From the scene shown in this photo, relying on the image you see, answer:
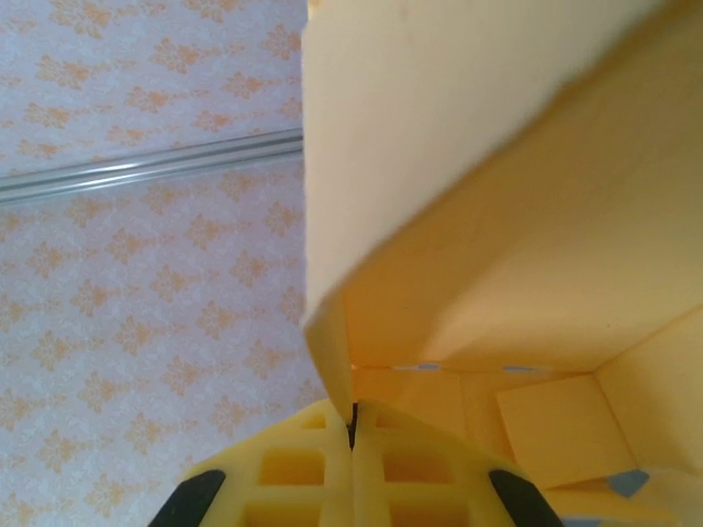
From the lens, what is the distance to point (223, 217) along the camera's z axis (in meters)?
0.685

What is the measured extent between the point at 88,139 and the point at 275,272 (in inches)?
12.77

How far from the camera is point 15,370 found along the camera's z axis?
62.3 cm

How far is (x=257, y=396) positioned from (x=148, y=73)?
0.452m

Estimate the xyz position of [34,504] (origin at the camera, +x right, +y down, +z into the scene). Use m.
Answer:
(-0.444, 0.338, 0.589)

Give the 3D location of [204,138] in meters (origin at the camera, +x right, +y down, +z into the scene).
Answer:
(-0.235, -0.188, 0.665)

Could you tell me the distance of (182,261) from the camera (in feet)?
2.193

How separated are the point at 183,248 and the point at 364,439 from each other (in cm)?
66.0

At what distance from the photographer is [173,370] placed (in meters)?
0.634

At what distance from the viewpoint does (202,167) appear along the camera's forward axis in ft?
2.252

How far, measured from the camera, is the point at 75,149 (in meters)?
0.622

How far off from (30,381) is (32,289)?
0.449 ft

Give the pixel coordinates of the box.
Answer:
[494, 220]

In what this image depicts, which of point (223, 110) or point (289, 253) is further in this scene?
point (289, 253)

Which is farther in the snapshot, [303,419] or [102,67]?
[102,67]

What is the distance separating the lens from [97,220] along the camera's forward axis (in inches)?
26.55

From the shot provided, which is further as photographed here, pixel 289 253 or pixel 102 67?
pixel 289 253

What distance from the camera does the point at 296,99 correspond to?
61.1 centimetres
